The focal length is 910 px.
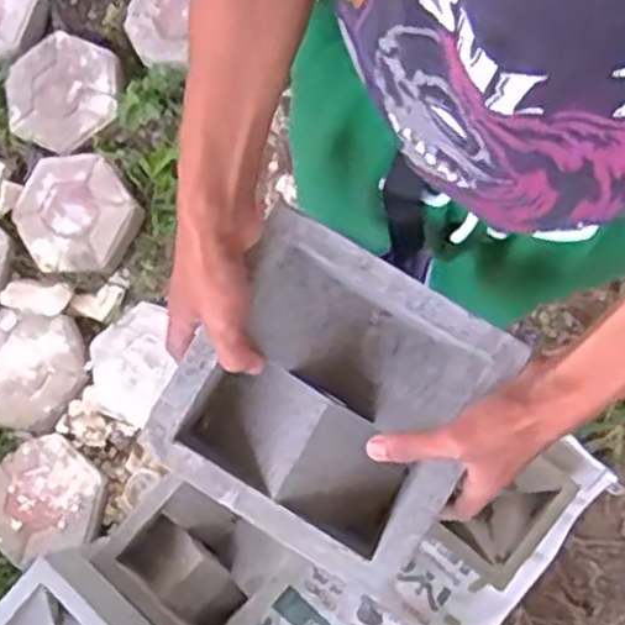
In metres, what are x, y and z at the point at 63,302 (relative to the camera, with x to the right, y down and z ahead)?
(-0.419, -0.018, 1.526)

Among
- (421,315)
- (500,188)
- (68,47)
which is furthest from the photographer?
(68,47)

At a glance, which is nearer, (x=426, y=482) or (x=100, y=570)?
(x=426, y=482)

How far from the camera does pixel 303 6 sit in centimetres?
52.4

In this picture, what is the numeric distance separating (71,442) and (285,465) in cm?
94.1

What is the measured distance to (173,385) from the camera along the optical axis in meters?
0.62

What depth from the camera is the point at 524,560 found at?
4.452ft

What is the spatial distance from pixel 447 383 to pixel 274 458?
0.418 ft

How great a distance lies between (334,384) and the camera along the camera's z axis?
659 millimetres

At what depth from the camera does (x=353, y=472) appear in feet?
2.13

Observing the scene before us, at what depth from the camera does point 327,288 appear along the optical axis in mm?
642

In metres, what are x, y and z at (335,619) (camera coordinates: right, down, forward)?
(0.035, 0.479, 1.435)

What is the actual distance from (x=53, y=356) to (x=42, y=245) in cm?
18.7

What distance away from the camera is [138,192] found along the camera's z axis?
1532mm

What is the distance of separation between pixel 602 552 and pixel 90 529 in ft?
2.65

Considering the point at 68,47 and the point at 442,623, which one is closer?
the point at 442,623

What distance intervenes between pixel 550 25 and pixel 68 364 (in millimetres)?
1332

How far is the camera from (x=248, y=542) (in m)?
1.14

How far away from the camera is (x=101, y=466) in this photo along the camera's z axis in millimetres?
1495

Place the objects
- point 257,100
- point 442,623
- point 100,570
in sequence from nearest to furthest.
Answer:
point 257,100 < point 100,570 < point 442,623

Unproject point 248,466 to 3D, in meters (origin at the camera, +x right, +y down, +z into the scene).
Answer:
(-0.044, 0.107, 0.635)

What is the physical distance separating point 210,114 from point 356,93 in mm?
110

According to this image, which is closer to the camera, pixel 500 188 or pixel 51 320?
pixel 500 188
